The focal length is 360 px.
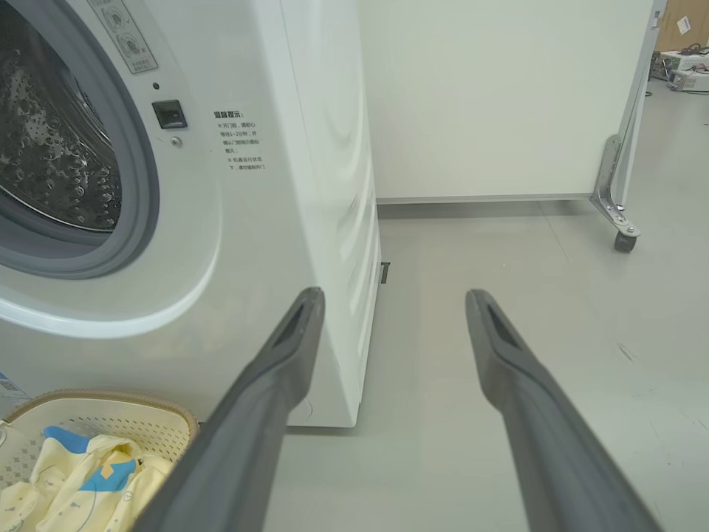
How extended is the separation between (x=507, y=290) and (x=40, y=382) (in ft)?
2.607

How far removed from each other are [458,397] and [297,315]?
0.537 meters

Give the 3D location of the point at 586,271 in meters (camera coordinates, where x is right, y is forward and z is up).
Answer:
(0.507, 0.764, -0.013)

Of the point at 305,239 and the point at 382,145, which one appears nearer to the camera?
the point at 305,239

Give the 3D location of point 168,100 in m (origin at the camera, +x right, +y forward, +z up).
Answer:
(-0.139, 0.280, 0.124)

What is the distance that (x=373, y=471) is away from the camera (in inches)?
19.25

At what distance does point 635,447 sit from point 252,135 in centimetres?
60.3

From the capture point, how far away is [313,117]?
33.2 cm

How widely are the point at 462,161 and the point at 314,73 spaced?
0.628m

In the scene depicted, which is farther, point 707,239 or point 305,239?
point 707,239

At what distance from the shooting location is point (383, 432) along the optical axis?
533mm

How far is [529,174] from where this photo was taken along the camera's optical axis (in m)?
0.886

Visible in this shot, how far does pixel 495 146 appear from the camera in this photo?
0.853 metres

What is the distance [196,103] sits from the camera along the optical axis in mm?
262

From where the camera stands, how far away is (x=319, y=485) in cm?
48.4

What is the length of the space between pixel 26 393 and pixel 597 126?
1.186m

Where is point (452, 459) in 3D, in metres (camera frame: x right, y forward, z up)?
(0.134, 0.488, -0.264)

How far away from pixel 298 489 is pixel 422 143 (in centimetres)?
73.9

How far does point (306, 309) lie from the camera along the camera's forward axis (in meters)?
0.092

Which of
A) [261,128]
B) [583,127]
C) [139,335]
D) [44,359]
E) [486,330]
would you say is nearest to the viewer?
[486,330]

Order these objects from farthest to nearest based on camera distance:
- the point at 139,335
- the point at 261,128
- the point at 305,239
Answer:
1. the point at 139,335
2. the point at 305,239
3. the point at 261,128

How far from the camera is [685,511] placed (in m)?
0.394

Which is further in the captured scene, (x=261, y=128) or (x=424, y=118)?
(x=424, y=118)
